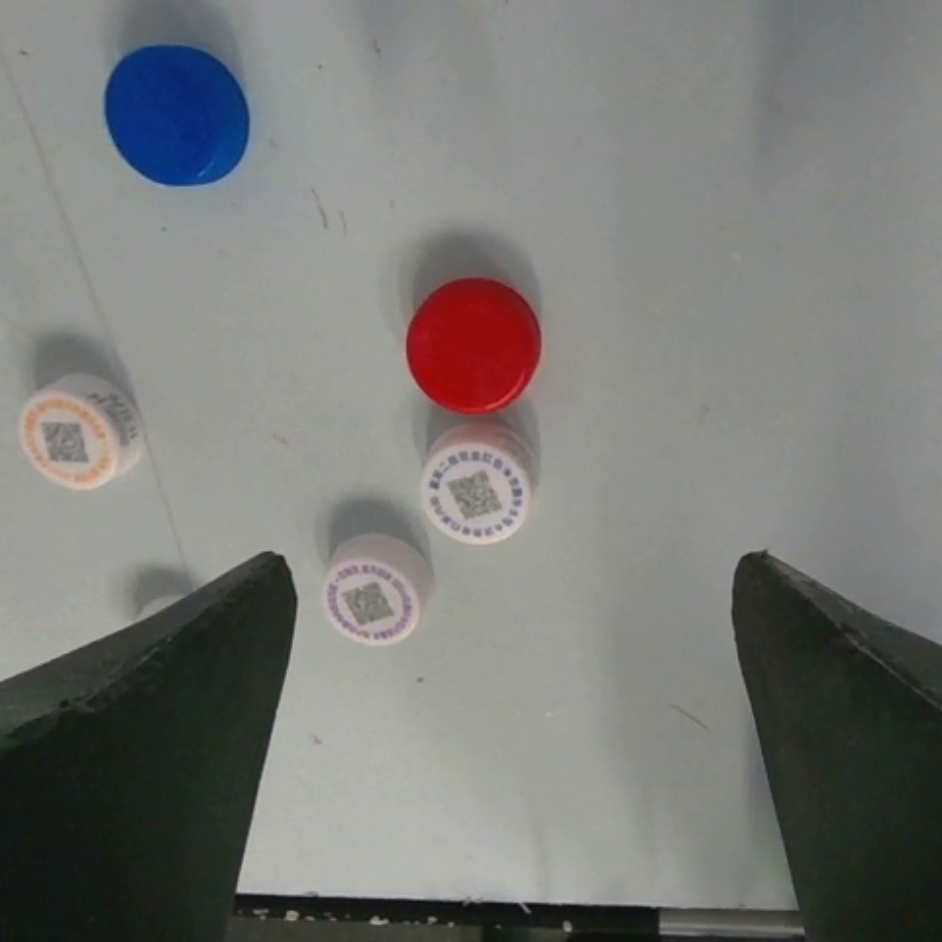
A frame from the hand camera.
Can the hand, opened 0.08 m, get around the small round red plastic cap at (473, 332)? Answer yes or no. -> Yes.
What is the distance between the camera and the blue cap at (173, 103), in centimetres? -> Roughly 18.7 cm from the viewpoint.
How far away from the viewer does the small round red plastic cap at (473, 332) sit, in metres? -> Approximately 0.199 m.
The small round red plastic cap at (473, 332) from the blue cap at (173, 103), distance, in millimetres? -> About 84 mm apart.
